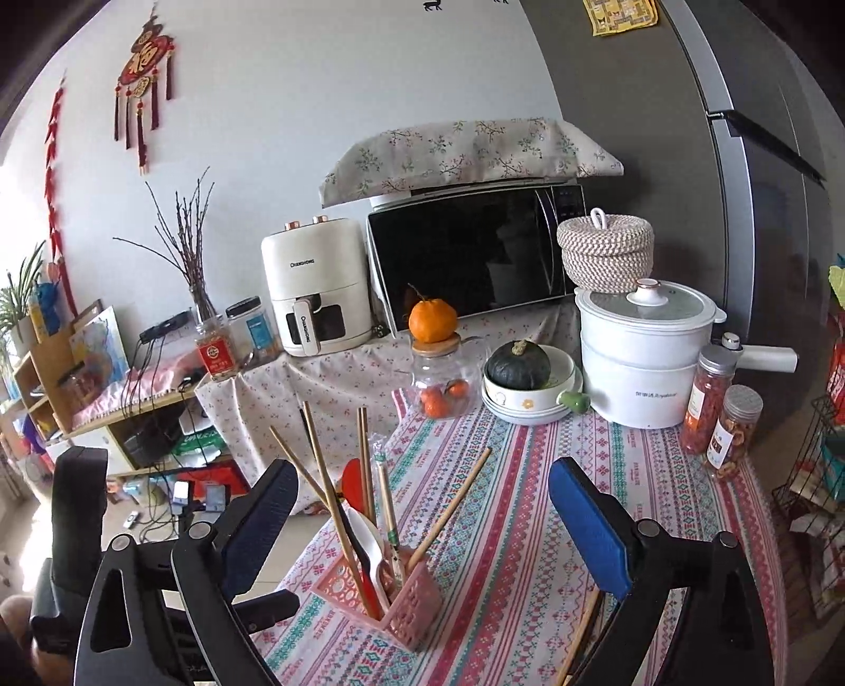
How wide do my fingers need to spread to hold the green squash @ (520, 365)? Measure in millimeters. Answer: approx. 102 mm
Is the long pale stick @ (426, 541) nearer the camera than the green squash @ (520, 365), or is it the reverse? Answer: the long pale stick
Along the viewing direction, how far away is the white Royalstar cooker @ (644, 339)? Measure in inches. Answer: approx. 13.2 in
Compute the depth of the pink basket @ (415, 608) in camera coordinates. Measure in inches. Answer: approx. 8.6 in
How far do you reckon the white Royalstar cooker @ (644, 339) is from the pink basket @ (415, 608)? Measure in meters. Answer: approx. 0.382 m
